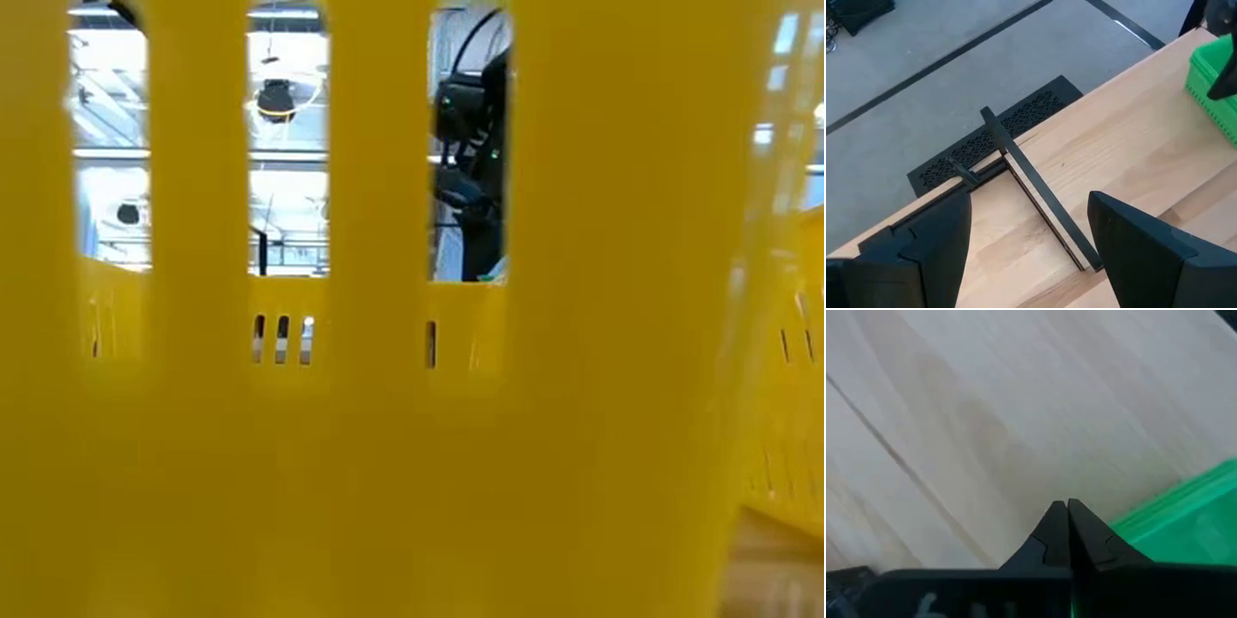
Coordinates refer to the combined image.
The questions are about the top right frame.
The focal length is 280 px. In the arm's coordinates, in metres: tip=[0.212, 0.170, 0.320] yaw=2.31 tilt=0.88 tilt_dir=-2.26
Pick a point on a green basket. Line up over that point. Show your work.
Green basket: pixel (1228, 116)
Going straight down, the gripper lands at: (1051, 283)
Gap right in the picture ≈ 0.255 m
Gap up in the picture ≈ 0.190 m
Picture right, in the arm's axes = (cos(yaw), sin(yaw)) = (cos(2.31), sin(2.31)) = (-0.674, 0.739)
Picture up, in the arm's axes = (-sin(yaw), cos(yaw)) = (-0.739, -0.674)
Move = gap right × picture right + gap up × picture up = 0.255 × (-0.674, 0.739) + 0.190 × (-0.739, -0.674) = (-0.312, 0.060) m
Target = tip + move = (0.212, 0.170) + (-0.312, 0.060) = (-0.100, 0.230) m
Length of the move = √((-0.312)² + 0.060²) = 0.318 m
Already lined up (within 0.02 m)? 0.318 ≥ 0.02, so no
